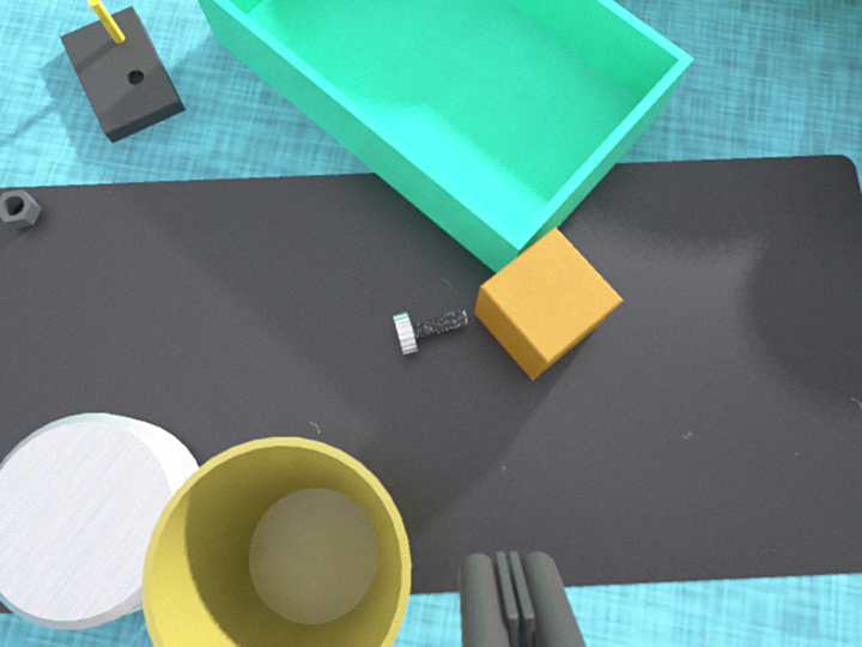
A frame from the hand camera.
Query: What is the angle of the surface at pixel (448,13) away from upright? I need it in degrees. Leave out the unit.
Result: 90
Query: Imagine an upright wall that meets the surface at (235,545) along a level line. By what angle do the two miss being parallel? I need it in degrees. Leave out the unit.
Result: 10
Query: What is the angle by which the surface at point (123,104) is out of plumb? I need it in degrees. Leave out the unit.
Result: 90
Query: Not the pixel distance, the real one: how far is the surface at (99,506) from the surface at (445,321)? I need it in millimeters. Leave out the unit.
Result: 165
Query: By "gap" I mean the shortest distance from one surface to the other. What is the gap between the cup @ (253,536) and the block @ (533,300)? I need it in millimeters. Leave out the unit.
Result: 87
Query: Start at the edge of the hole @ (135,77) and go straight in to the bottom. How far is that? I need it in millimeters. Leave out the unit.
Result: 5
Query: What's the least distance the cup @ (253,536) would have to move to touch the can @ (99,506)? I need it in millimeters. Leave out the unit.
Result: 13
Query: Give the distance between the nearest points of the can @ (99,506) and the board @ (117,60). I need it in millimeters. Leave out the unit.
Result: 146
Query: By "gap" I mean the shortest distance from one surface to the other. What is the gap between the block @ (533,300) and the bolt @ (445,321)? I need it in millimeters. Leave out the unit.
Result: 6
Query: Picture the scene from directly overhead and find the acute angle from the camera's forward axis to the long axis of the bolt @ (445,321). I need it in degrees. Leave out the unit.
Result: 74
